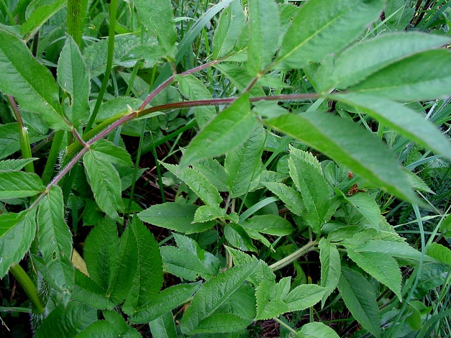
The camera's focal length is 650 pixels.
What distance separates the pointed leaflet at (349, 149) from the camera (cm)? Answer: 31.0 cm.
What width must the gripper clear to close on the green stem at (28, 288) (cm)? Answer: 0.8 cm.
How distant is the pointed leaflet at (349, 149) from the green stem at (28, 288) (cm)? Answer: 27.4 cm.
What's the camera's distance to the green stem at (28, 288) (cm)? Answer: 47.4 cm.
